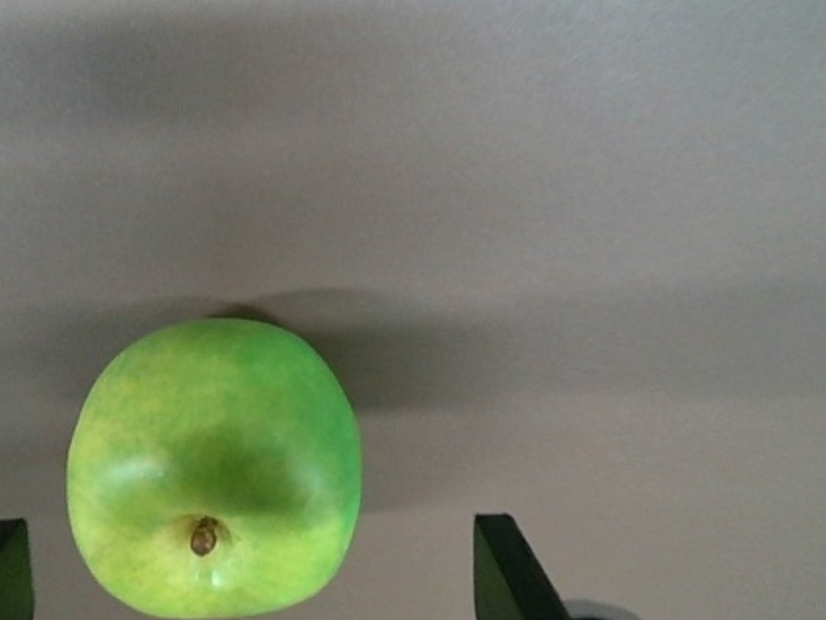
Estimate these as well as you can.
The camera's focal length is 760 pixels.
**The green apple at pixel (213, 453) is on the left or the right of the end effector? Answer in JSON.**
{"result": "left"}

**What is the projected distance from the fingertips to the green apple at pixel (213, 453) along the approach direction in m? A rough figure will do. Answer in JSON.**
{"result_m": 0.02}

